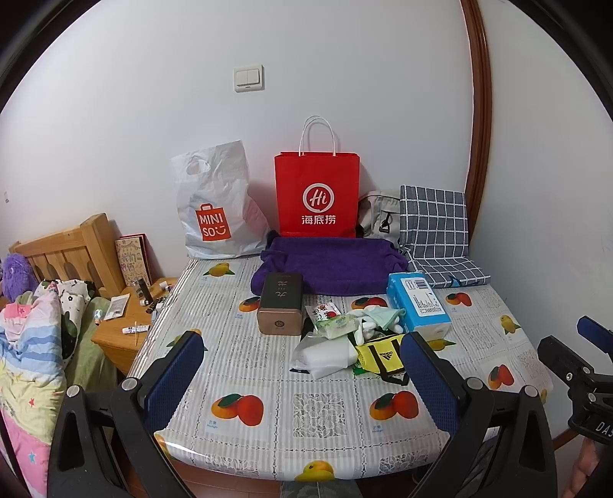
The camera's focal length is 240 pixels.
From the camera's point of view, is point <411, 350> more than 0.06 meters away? yep
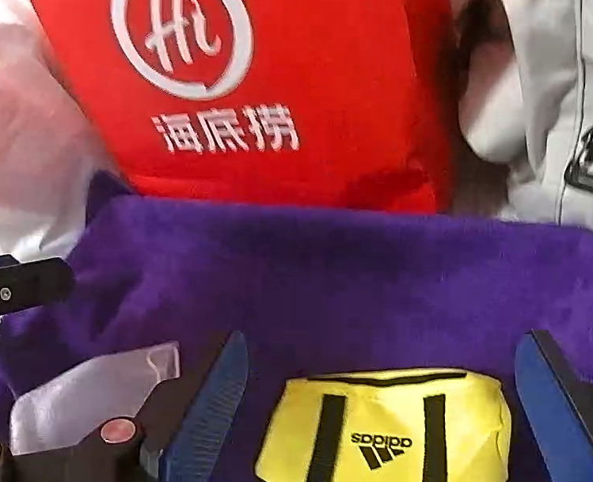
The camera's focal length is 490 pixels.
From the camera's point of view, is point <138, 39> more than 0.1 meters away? yep
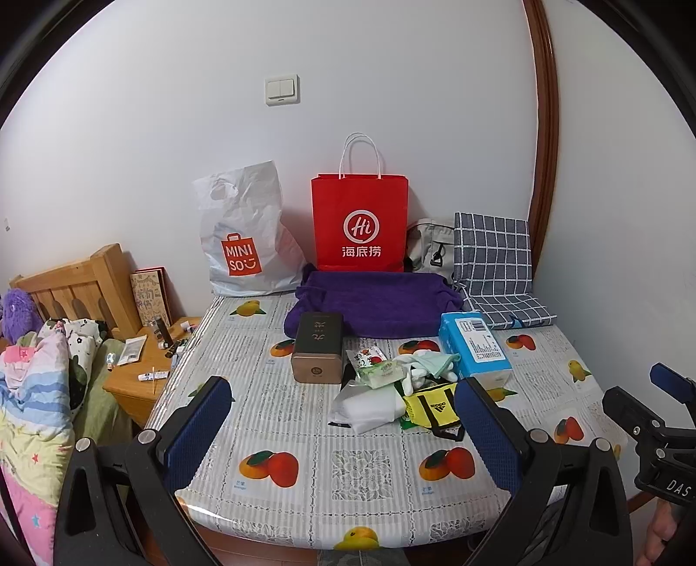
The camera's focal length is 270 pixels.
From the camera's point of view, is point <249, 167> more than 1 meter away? nope
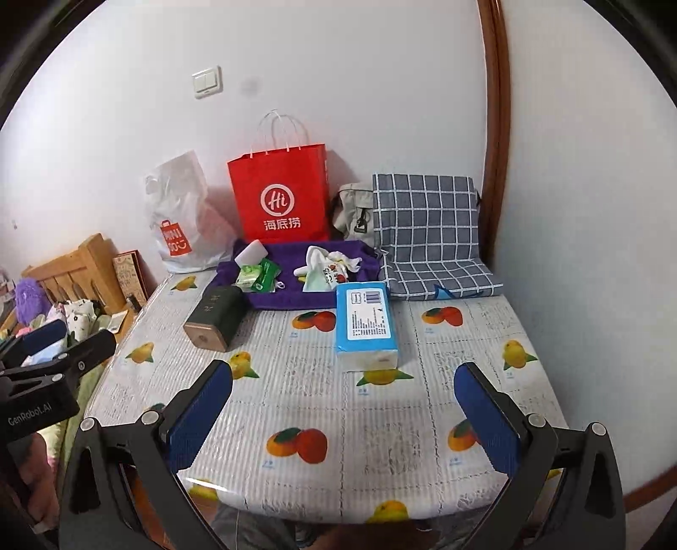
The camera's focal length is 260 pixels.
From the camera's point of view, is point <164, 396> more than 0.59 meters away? nope
